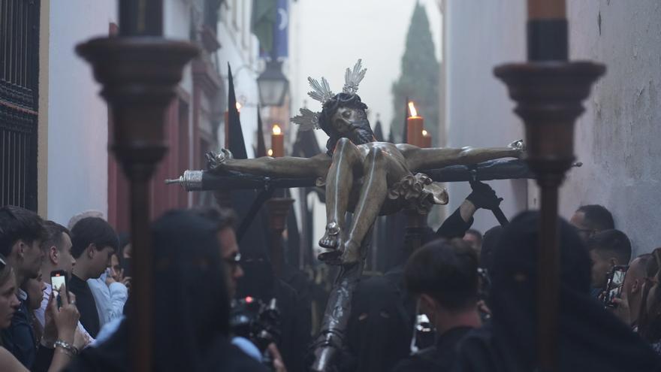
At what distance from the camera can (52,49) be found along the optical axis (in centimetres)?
1472

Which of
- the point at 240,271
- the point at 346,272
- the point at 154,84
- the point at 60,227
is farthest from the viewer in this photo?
the point at 60,227

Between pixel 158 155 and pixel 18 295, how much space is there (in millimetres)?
4164

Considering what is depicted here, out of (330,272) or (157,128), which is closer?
(157,128)

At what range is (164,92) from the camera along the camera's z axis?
4.39 metres

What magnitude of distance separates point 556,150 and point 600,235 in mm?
6225

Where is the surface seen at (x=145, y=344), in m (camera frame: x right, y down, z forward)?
(-0.42, 0.36, 4.34)

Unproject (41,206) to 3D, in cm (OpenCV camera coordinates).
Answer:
(-213, 15, 1410)

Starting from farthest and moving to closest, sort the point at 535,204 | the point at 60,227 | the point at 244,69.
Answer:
1. the point at 244,69
2. the point at 535,204
3. the point at 60,227

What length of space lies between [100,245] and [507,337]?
5446 mm

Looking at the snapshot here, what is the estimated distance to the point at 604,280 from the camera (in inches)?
416

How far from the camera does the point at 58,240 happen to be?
999cm

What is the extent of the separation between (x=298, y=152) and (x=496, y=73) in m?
13.4

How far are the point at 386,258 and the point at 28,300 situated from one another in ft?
25.1

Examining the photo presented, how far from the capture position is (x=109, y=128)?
1841cm

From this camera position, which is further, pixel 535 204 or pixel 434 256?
pixel 535 204

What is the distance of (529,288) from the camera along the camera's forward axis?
510cm

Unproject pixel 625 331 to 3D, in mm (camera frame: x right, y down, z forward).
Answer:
(797, 394, 5181)

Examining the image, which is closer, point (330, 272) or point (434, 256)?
point (434, 256)

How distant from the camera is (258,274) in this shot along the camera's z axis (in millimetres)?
9484

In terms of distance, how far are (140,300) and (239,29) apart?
4074 cm

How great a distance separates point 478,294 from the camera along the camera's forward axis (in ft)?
20.2

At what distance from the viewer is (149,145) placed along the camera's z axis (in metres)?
4.38
